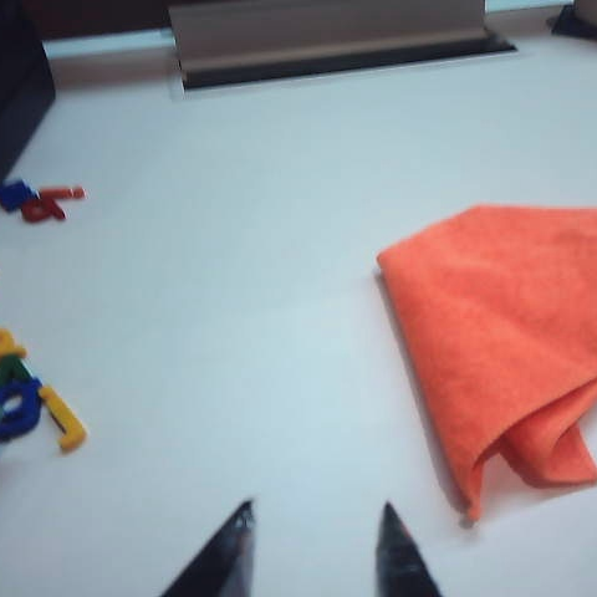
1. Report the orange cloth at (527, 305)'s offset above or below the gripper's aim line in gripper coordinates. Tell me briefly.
Go 7.0 centimeters down.
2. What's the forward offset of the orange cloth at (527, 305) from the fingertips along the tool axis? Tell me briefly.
The orange cloth: 19.9 centimeters.
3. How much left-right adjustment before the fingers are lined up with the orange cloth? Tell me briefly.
Just about 9.1 centimeters to the right.
